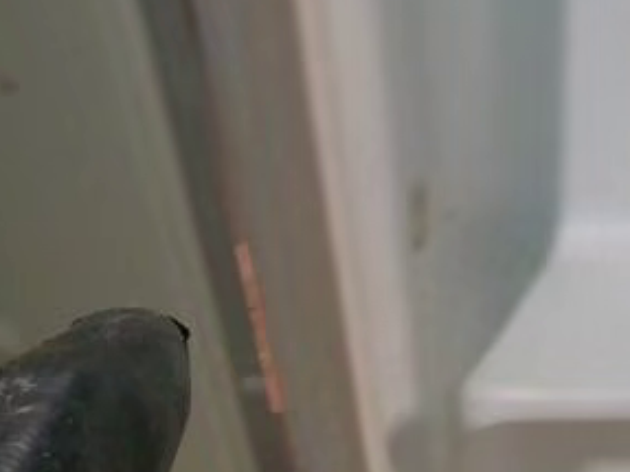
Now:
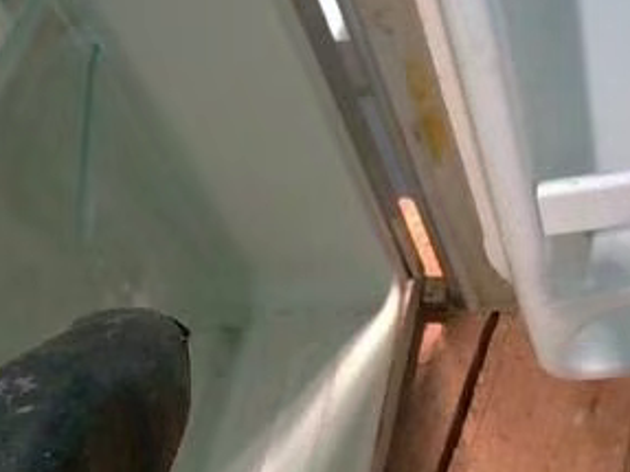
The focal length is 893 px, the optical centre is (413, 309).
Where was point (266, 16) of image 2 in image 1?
out of view
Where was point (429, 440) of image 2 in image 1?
out of view
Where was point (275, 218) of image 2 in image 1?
out of view
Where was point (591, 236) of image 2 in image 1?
out of view
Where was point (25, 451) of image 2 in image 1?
on the gripper
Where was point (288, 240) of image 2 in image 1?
out of view
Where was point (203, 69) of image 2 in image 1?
out of view
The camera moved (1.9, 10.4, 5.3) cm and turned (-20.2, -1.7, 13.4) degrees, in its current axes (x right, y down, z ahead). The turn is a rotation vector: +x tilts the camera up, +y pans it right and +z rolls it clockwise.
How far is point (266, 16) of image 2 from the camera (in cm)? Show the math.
In image 1: out of view, so can't triangulate
Depth ≈ 34.6 cm
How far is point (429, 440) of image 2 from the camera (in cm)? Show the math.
In image 1: out of view, so can't triangulate
Depth ≈ 51.3 cm
